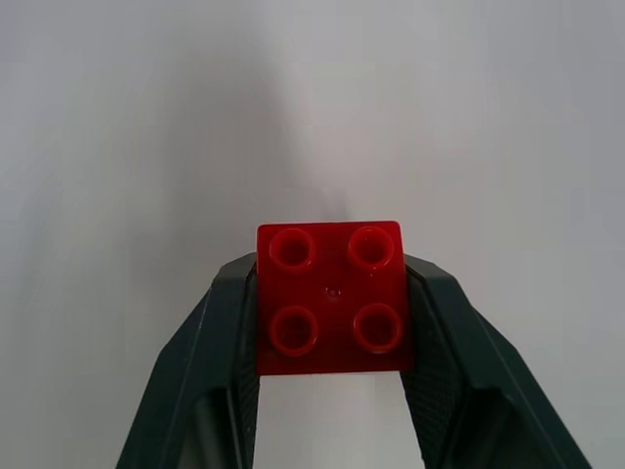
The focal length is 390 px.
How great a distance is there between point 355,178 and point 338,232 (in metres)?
0.074

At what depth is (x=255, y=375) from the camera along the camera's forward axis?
7.4 cm

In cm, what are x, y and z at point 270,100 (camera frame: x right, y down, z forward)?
(-1.6, -5.8, 16.7)

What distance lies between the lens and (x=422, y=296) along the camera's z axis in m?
0.072

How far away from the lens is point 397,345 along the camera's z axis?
0.075 metres

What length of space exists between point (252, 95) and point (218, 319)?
12.7 centimetres

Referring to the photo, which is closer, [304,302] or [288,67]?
[304,302]

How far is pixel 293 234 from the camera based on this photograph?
0.260 ft

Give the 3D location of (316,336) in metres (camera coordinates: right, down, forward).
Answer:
(0.002, 0.020, 0.073)

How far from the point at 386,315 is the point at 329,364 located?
0.57 inches

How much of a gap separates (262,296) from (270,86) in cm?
12.0

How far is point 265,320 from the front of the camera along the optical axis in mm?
77

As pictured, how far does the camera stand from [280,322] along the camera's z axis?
0.246 feet

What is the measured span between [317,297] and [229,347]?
0.022 meters

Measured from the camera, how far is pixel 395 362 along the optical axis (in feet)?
0.243

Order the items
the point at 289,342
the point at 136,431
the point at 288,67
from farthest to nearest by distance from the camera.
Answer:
the point at 288,67 > the point at 289,342 > the point at 136,431

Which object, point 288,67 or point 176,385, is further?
point 288,67

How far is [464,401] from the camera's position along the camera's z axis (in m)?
0.059

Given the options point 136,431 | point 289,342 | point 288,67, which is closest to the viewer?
point 136,431

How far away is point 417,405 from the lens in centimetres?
7.5

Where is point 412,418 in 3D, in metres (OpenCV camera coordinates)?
(0.022, 0.038, 0.078)

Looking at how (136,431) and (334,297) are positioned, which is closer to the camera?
(136,431)
